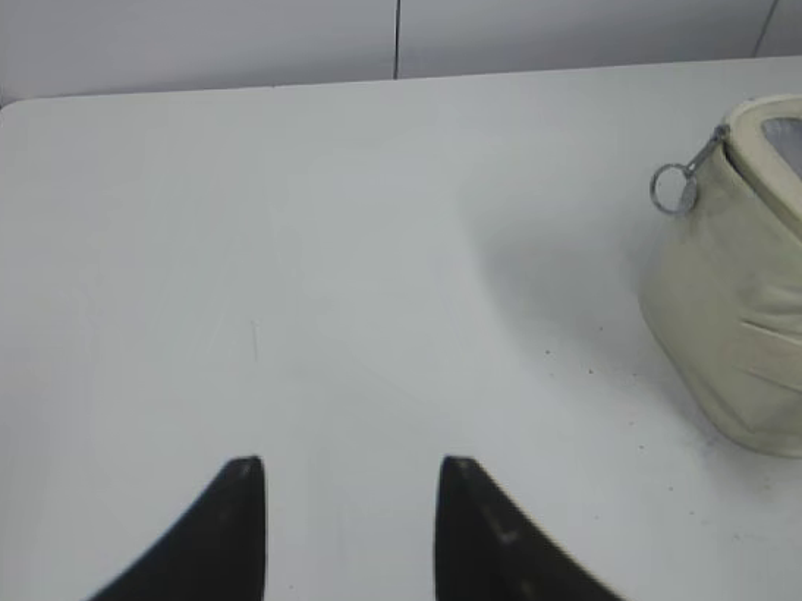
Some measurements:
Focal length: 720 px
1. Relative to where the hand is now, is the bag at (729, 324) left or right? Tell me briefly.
Right!
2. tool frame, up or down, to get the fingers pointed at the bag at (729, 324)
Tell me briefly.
Move down.
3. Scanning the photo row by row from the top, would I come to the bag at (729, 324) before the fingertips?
Yes.
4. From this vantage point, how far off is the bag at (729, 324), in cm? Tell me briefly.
Roughly 39.4 centimeters.
